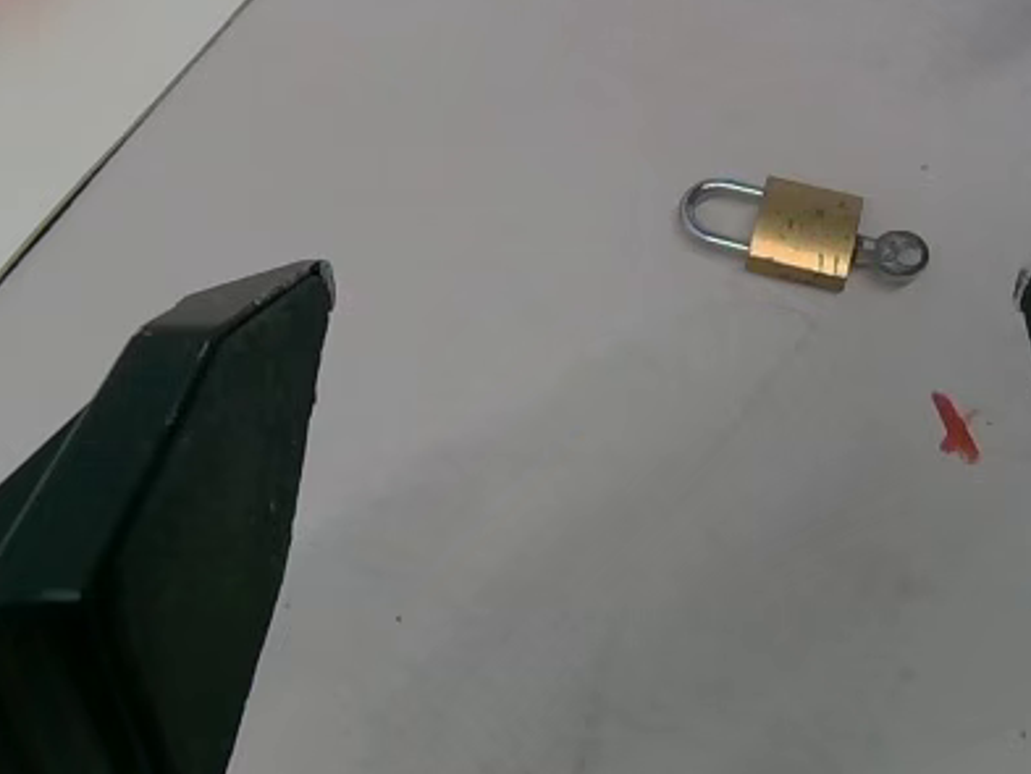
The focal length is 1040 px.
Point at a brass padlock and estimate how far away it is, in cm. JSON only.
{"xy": [804, 242], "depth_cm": 22.1}
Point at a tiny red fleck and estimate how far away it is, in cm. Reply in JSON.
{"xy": [956, 442], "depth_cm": 19.6}
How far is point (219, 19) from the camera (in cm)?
27.6
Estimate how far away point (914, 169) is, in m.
0.234
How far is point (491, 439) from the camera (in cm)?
20.4
